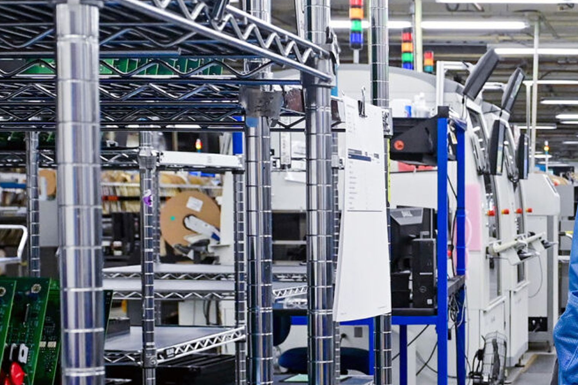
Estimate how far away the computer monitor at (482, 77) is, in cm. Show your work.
Edges: (494, 50), (465, 97)
True span ~ 38.9 cm
Apparent span = sqrt((494 - 465)**2 + (97 - 50)**2) = 55 px
Focal length ~ 1300 px
Distance from the camera = focal length * true span / apparent span = 1300 * 38.9 / 55 = 919.5 cm
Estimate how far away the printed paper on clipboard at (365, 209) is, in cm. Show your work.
Edges: (360, 101), (360, 319)
True span ~ 36.5 cm
Apparent span = 319 - 101 = 218 px
Distance from the camera = focal length * true span / apparent span = 1300 * 36.5 / 218 = 217.7 cm
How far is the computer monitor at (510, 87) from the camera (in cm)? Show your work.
Edges: (521, 67), (503, 111)
True span ~ 38.7 cm
Apparent span = sqrt((521 - 503)**2 + (111 - 67)**2) = 48 px
Distance from the camera = focal length * true span / apparent span = 1300 * 38.7 / 48 = 1048.1 cm
